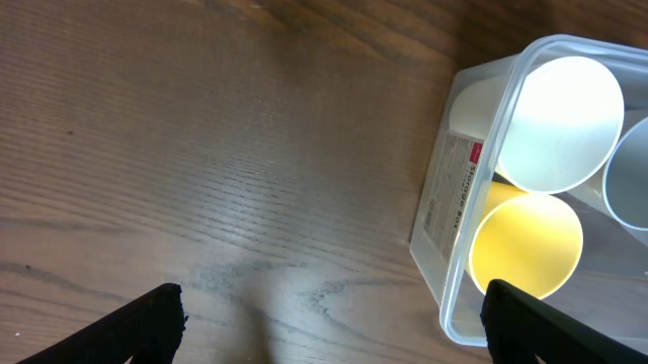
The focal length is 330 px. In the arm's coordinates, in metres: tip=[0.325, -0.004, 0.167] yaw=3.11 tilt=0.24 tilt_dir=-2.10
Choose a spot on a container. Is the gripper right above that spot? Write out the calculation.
Container: at (601, 297)
Going straight down, the gripper lands at: (300, 170)
Error right in the image ≈ 0.307 m
Error up in the image ≈ -0.138 m
Image right, in the arm's axes = (cos(yaw), sin(yaw)) = (cos(3.11), sin(3.11)) = (-1.000, 0.032)
Image up, in the arm's axes = (-sin(yaw), cos(yaw)) = (-0.032, -1.000)
Move = error right × image right + error up × image up = 0.307 × (-1.000, 0.032) + (-0.138) × (-0.032, -1.000) = (-0.303, 0.148) m
Target = tip + move = (0.325, -0.004) + (-0.303, 0.148) = (0.022, 0.144) m
Distance to move = √((-0.303)² + 0.148²) = 0.337 m
Lined up (within 0.02 m)? 0.337 ≥ 0.02, so no
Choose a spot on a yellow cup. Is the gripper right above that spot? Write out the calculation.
Yellow cup: at (528, 243)
Going straight down, the gripper lands at: (300, 170)
Error right in the image ≈ 0.163 m
Error up in the image ≈ -0.045 m
Image right, in the arm's axes = (cos(yaw), sin(yaw)) = (cos(3.11), sin(3.11)) = (-1.000, 0.032)
Image up, in the arm's axes = (-sin(yaw), cos(yaw)) = (-0.032, -1.000)
Move = error right × image right + error up × image up = 0.163 × (-1.000, 0.032) + (-0.045) × (-0.032, -1.000) = (-0.162, 0.050) m
Target = tip + move = (0.325, -0.004) + (-0.162, 0.050) = (0.163, 0.046) m
Distance to move = √((-0.162)² + 0.050²) = 0.170 m
Lined up (within 0.02 m)? 0.170 ≥ 0.02, so no
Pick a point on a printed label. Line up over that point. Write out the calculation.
Printed label: at (458, 160)
Going straight down, the gripper lands at: (300, 170)
Error right in the image ≈ 0.102 m
Error up in the image ≈ 0.017 m
Image right, in the arm's axes = (cos(yaw), sin(yaw)) = (cos(3.11), sin(3.11)) = (-1.000, 0.032)
Image up, in the arm's axes = (-sin(yaw), cos(yaw)) = (-0.032, -1.000)
Move = error right × image right + error up × image up = 0.102 × (-1.000, 0.032) + 0.017 × (-0.032, -1.000) = (-0.103, -0.014) m
Target = tip + move = (0.325, -0.004) + (-0.103, -0.014) = (0.222, -0.018) m
Distance to move = √((-0.103)² + (-0.014)²) = 0.104 m
Lined up to begin with (within 0.02 m)? 0.104 ≥ 0.02, so no
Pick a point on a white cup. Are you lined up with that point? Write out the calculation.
White cup: at (561, 140)
Going straight down, the gripper lands at: (300, 170)
Error right in the image ≈ 0.153 m
Error up in the image ≈ 0.034 m
Image right, in the arm's axes = (cos(yaw), sin(yaw)) = (cos(3.11), sin(3.11)) = (-1.000, 0.032)
Image up, in the arm's axes = (-sin(yaw), cos(yaw)) = (-0.032, -1.000)
Move = error right × image right + error up × image up = 0.153 × (-1.000, 0.032) + 0.034 × (-0.032, -1.000) = (-0.154, -0.029) m
Target = tip + move = (0.325, -0.004) + (-0.154, -0.029) = (0.171, -0.033) m
Distance to move = √((-0.154)² + (-0.029)²) = 0.157 m
Lined up (within 0.02 m)? 0.157 ≥ 0.02, so no
